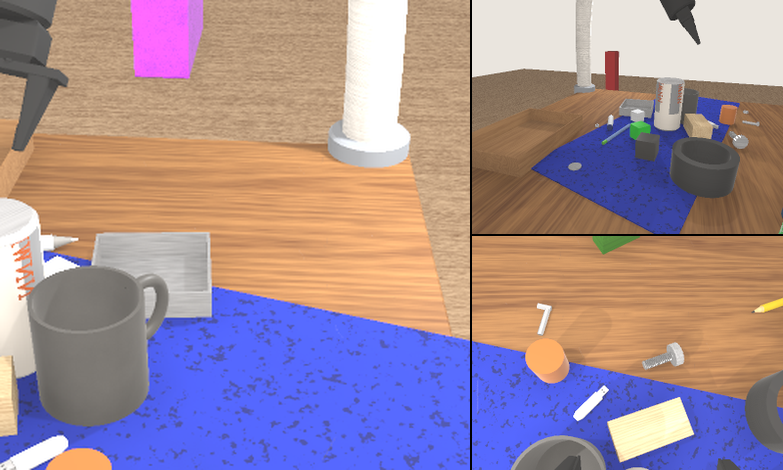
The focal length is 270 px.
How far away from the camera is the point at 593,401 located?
30.8cm

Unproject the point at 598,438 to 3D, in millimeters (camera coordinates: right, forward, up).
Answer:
(-33, 304, -99)

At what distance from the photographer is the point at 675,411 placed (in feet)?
0.937

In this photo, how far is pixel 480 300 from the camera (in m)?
0.350

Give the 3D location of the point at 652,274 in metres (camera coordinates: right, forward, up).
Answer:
(0.037, 0.385, 0.110)

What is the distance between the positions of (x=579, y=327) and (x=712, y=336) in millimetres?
179

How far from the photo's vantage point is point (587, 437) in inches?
11.96

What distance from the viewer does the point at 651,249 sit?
399mm

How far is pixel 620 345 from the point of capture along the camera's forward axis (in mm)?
346

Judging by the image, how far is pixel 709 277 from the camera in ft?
1.284

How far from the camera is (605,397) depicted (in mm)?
320

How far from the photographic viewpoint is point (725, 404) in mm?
329

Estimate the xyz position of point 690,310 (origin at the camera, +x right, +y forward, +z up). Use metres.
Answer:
(0.089, 0.371, 0.059)
